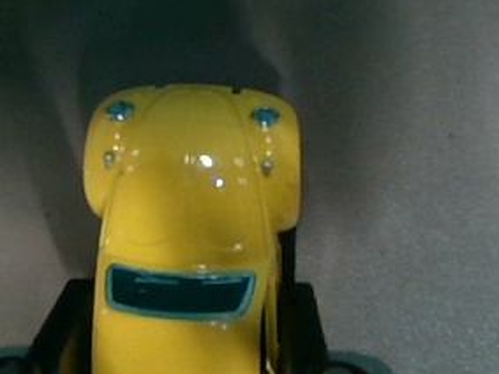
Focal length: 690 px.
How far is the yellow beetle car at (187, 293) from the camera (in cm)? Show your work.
True size ≈ 3.7 cm
Edge pixels: (96, 296), (277, 291)
Size in pixels = √((277 - 96)² + (296 - 291)²) = 181 px
Depth = focal length · true size / size in pixels = 690 · 3.7 / 181 = 14.1 cm
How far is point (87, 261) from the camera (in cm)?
17.4
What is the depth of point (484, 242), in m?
0.165
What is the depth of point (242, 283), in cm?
13.7
